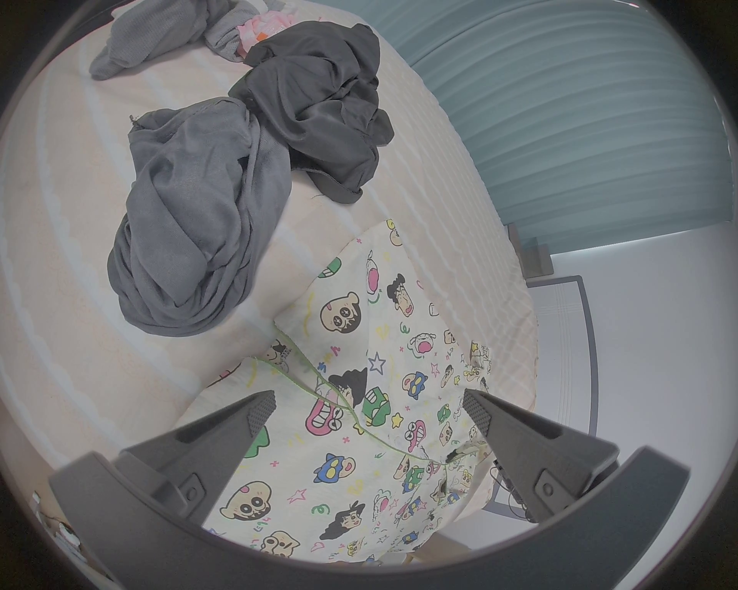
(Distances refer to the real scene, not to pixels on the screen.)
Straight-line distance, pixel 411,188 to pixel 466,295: 27.7 centimetres.
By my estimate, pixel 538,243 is 131.2 centimetres from the camera.
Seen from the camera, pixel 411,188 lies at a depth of 35.4 centimetres.
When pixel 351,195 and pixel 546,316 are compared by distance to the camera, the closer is pixel 351,195.
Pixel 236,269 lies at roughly 12.5 centimetres from the camera.
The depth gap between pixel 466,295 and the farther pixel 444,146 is 11.2 centimetres.
